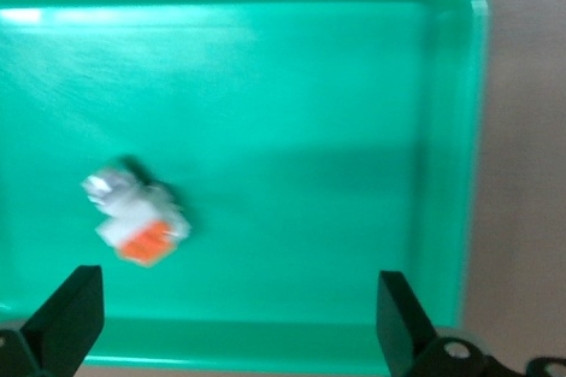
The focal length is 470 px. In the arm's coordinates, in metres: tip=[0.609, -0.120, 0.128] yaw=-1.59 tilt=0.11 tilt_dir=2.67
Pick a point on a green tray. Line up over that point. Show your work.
Green tray: at (302, 96)
Where the gripper would land: (263, 180)
Error right in the image ≈ 0.025 m
Error up in the image ≈ 0.053 m
Image right, in the arm's axes = (cos(yaw), sin(yaw)) = (cos(-1.59), sin(-1.59)) = (-0.019, -1.000)
Image up, in the arm's axes = (-sin(yaw), cos(yaw)) = (1.000, -0.019)
Move = error right · image right + error up · image up = 0.025 · (-0.019, -1.000) + 0.053 · (1.000, -0.019) = (0.053, -0.026) m
Goal = tip + move = (0.609, -0.120) + (0.053, -0.026) = (0.662, -0.146) m
Length of the move = √(0.053² + (-0.026)²) = 0.059 m
Lined up before moving (within 0.02 m)? 0.059 ≥ 0.02, so no
